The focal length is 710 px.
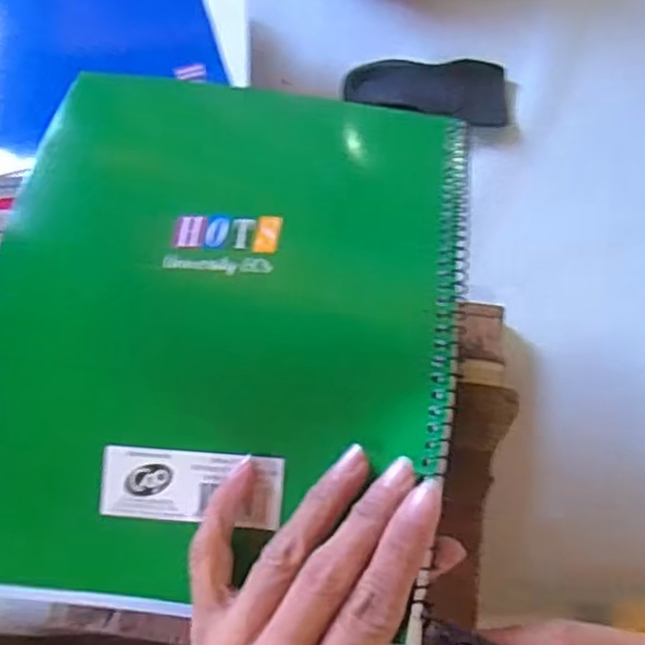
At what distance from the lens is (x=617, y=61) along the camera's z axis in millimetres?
512

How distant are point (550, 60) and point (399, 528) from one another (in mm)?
414

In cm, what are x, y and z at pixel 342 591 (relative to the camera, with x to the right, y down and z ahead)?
(0.7, 8.6, 23.4)

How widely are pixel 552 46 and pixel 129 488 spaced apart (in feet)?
1.44

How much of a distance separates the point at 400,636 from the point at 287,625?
0.04 m

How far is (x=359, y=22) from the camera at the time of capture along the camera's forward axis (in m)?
0.56

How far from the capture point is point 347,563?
238mm

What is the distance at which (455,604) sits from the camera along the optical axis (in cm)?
35.1

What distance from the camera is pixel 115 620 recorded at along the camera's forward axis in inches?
14.25

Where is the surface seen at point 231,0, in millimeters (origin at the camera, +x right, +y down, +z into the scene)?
(-61, -218, 477)

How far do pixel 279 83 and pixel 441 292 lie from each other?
0.31m

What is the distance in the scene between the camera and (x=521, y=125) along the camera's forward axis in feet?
1.64

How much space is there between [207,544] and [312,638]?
0.186 feet

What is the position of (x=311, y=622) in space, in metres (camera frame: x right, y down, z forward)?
(-0.003, 0.095, 0.232)

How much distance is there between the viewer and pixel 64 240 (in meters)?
0.36

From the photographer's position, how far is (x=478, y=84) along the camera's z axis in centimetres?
50.5

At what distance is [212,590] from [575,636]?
12.8 centimetres

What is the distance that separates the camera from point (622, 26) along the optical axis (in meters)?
0.53
